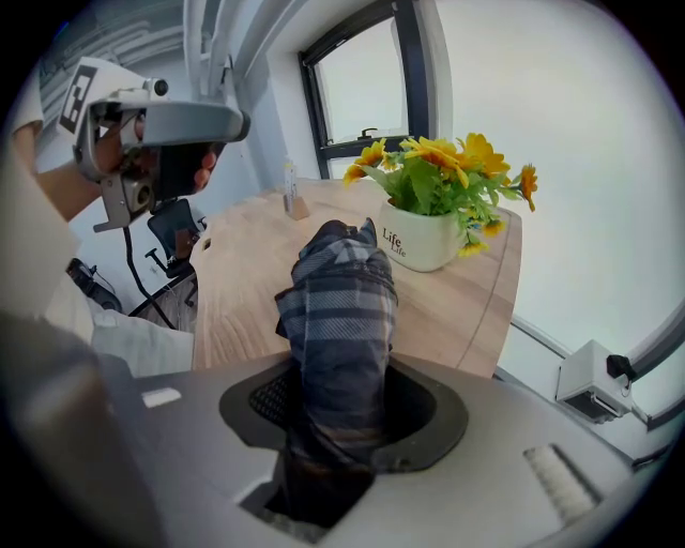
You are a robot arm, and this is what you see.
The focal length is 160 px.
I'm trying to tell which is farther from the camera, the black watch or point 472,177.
not in view
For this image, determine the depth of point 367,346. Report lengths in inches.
3.0
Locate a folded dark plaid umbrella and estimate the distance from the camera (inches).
341,300, 3.1 inches
